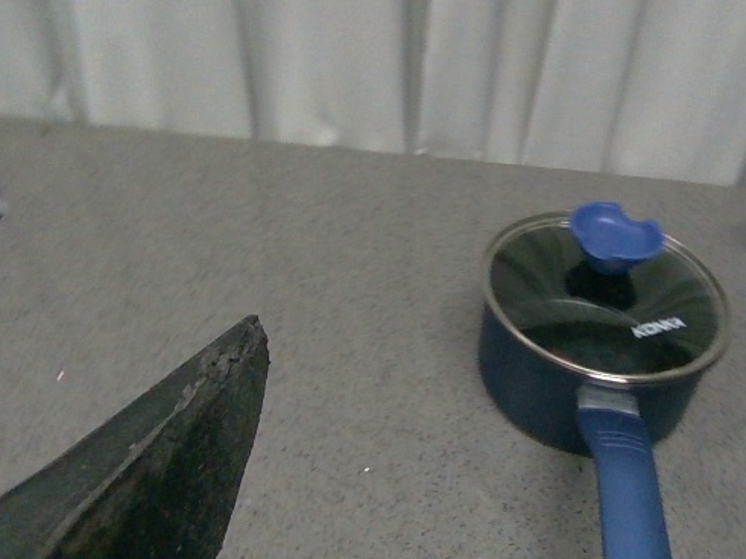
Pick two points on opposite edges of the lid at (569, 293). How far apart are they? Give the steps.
Actual span ≈ 16.3 cm
Opposite edges: (484, 274), (726, 329)
Span in pixels = √((726 - 484)² + (329 - 274)²) = 248 px
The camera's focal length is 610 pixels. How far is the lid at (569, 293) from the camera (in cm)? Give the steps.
Distance = focal length · actual span / span in pixels = 610 · 16.3 / 248 = 40.1 cm
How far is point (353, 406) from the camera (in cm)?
42.1
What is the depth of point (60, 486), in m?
0.063
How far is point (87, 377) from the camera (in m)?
0.424
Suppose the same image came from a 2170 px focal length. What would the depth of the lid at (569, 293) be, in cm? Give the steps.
Distance = focal length · actual span / span in pixels = 2170 · 16.3 / 248 = 142.6 cm
